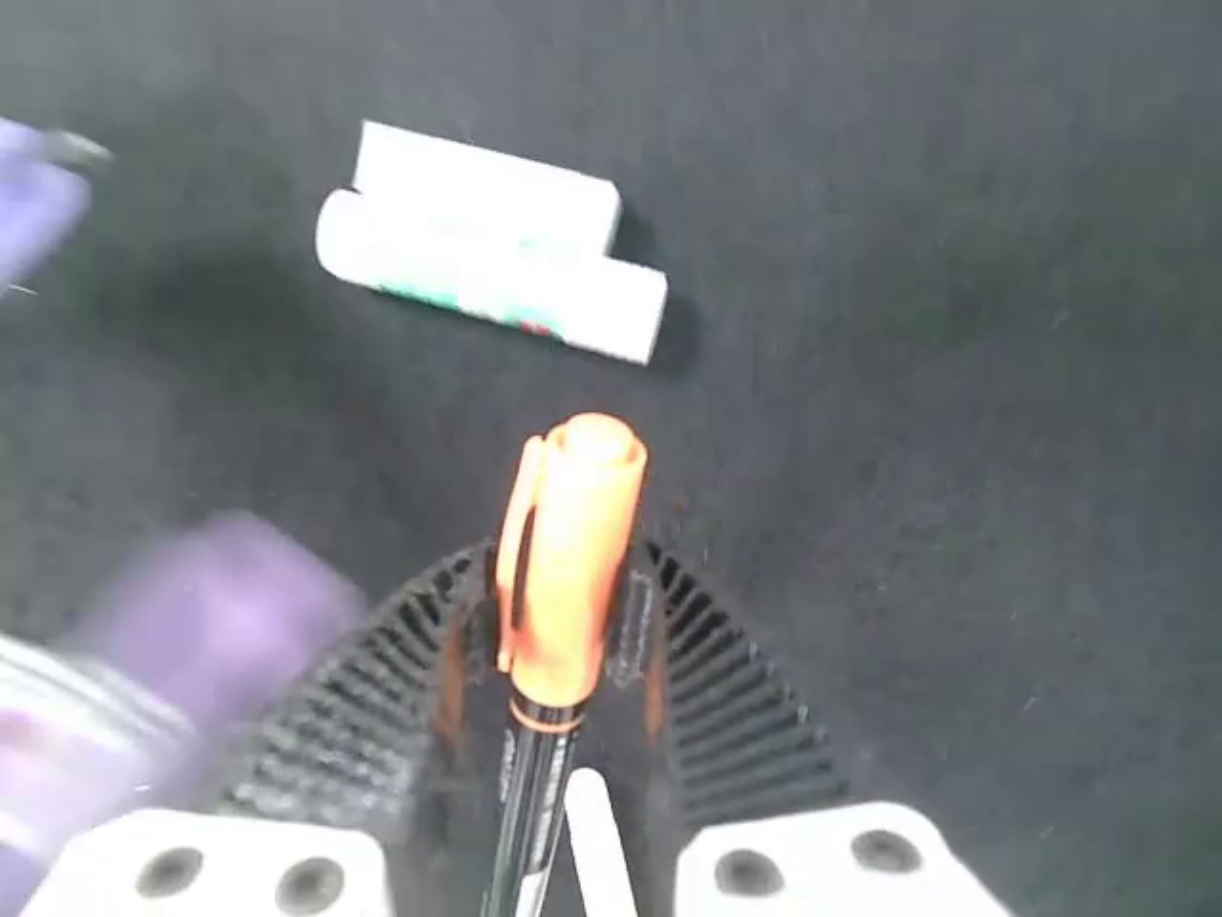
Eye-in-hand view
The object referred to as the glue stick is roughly 90 millimetres long.
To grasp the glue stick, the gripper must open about 21 millimetres.
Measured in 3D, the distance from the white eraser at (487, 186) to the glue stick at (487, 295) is 28 millimetres.
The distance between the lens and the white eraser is 220 millimetres.
